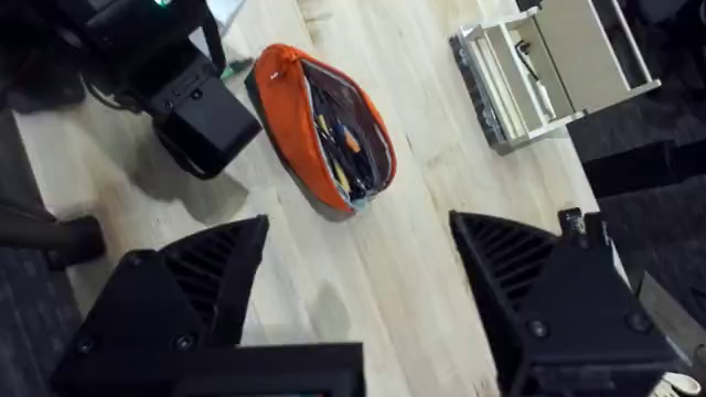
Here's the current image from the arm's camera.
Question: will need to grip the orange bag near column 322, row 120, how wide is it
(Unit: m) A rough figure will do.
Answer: 0.13

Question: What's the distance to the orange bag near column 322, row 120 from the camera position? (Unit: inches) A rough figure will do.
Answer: 20

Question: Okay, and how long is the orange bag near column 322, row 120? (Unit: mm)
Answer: 220

